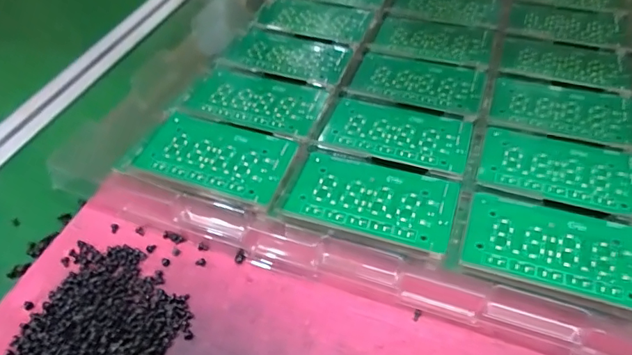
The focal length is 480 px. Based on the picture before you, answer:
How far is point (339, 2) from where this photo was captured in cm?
50.3

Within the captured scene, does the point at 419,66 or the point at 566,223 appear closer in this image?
the point at 566,223

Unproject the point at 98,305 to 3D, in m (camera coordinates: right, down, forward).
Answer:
(-0.131, 0.077, 0.291)

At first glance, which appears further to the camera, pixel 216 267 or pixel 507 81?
pixel 507 81

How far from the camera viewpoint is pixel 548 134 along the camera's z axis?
36.4 cm

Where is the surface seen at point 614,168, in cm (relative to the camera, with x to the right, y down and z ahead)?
(20.7, -0.6, 33.5)

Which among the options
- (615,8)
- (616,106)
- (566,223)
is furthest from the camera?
(615,8)

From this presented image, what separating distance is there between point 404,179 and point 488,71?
0.153 m

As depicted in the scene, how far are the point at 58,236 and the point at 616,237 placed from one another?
1.192 feet

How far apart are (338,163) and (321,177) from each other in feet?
0.059

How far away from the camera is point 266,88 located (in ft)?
1.332

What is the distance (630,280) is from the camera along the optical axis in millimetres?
275

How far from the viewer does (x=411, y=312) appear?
0.291m

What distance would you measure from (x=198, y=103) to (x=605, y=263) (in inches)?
12.18

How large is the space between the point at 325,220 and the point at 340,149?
6.5cm

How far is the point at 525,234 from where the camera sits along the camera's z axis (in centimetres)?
30.1

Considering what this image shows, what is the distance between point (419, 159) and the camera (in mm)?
346

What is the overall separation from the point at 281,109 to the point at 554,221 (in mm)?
213

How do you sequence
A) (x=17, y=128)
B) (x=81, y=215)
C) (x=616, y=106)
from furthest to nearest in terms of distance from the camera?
(x=17, y=128) → (x=616, y=106) → (x=81, y=215)

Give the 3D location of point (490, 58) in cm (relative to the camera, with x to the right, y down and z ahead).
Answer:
(15.5, -10.6, 43.2)

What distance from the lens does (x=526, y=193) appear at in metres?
0.323

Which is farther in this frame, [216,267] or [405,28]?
[405,28]

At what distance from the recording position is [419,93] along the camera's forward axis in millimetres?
400
